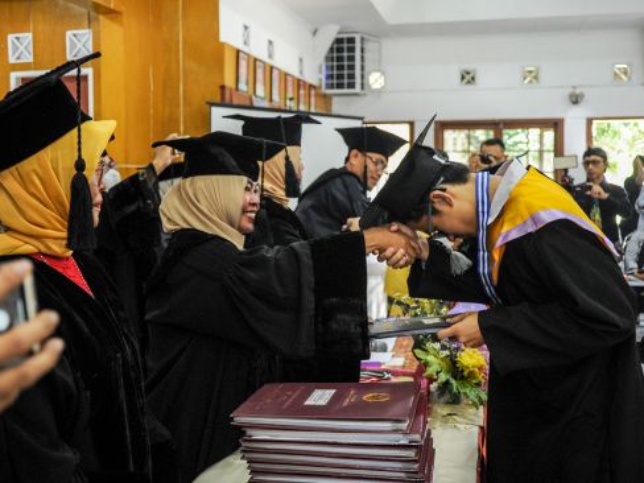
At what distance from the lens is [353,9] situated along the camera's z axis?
32.5 feet

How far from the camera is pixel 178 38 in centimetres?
736

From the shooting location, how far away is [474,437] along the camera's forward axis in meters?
2.16

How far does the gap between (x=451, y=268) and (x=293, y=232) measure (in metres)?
1.72

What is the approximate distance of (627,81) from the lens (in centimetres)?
1094

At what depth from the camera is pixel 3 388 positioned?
0.55 meters

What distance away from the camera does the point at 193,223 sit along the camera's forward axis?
2407 millimetres

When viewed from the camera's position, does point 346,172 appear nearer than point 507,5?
Yes

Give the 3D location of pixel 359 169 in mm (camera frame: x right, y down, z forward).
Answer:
(300, -571, 5575)

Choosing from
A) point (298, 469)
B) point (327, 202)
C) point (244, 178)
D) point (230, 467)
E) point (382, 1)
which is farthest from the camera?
point (382, 1)

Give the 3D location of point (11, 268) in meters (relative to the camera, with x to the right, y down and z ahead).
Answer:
(-0.24, 0.02, 0.55)

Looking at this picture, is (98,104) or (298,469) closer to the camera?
(298,469)

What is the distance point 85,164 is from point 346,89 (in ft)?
32.8

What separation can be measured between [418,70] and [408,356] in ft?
30.5

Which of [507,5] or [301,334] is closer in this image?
[301,334]

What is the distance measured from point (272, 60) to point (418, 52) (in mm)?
3576

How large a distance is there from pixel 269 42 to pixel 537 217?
302 inches

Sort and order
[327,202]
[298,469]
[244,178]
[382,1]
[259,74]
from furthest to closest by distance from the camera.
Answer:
[382,1]
[259,74]
[327,202]
[244,178]
[298,469]

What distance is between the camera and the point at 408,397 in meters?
1.32

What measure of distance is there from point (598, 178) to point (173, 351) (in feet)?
20.8

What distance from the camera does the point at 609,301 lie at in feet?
5.68

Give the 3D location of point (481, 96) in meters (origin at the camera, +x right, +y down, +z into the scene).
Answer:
(2.61, -2.37, 11.46)

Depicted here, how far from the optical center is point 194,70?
24.3 ft
